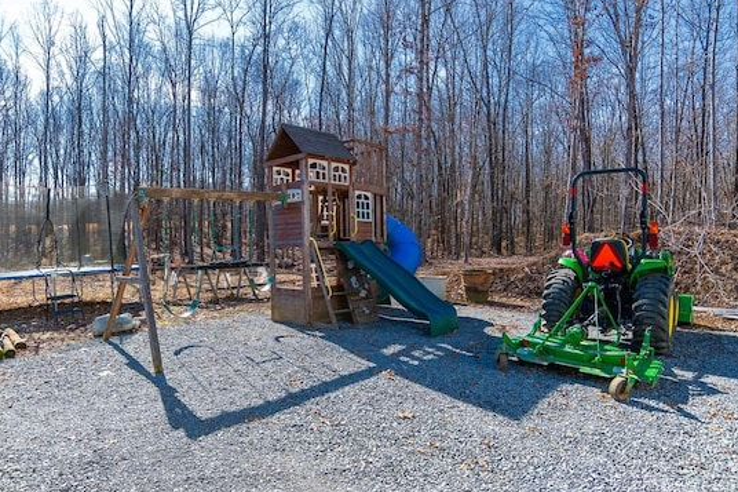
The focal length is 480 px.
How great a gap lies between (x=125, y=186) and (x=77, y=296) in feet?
45.7

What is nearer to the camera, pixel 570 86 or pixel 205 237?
pixel 570 86

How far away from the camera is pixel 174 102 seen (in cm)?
2282

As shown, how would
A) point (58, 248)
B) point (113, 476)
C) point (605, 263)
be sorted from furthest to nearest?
point (58, 248) > point (605, 263) > point (113, 476)

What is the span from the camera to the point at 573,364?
4803 millimetres

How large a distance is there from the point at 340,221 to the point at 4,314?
647 cm

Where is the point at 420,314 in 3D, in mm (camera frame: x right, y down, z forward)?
(761, 1013, 7020)

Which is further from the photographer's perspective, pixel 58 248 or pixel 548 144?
pixel 548 144

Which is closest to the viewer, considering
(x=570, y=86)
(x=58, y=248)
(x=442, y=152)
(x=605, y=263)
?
(x=605, y=263)

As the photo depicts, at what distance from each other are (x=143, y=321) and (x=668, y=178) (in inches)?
941

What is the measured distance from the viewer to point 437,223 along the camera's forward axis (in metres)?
27.2

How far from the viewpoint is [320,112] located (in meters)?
20.4

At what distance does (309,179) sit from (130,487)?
5430mm

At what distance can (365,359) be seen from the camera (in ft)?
19.3

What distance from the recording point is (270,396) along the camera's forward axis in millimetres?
4597

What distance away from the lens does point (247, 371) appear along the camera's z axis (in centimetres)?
539

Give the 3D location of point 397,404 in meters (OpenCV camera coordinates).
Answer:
(0.25, 1.43, 4.30)

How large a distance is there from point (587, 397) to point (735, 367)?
2254 mm

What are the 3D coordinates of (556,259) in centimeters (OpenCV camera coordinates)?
(450, 33, 1136)

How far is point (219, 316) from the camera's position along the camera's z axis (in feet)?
29.1

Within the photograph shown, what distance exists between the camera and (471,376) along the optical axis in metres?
4.98

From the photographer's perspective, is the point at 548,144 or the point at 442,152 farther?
the point at 548,144

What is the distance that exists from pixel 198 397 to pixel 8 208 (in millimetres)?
7206
